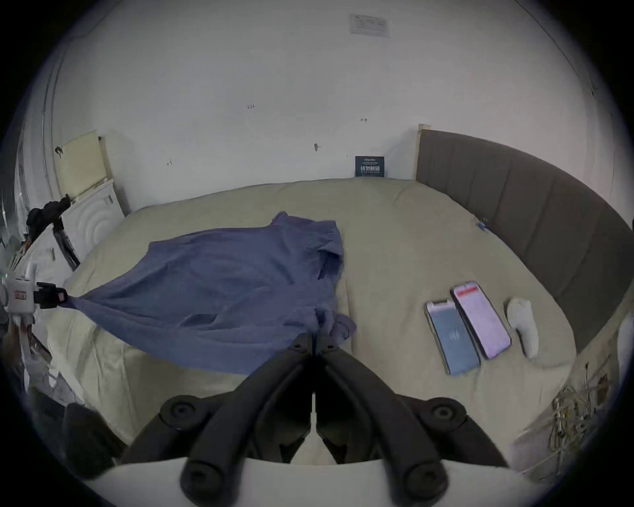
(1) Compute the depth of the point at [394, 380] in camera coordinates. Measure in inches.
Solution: It's about 8.1 inches away.
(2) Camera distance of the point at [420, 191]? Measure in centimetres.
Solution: That's 70.4 centimetres.
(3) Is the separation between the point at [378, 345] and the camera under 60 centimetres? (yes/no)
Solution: yes
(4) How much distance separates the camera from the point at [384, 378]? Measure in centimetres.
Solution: Maybe 21.1 centimetres.
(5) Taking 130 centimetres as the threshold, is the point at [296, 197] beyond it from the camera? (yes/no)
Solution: no
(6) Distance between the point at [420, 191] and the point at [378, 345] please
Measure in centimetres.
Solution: Around 70.3 centimetres.
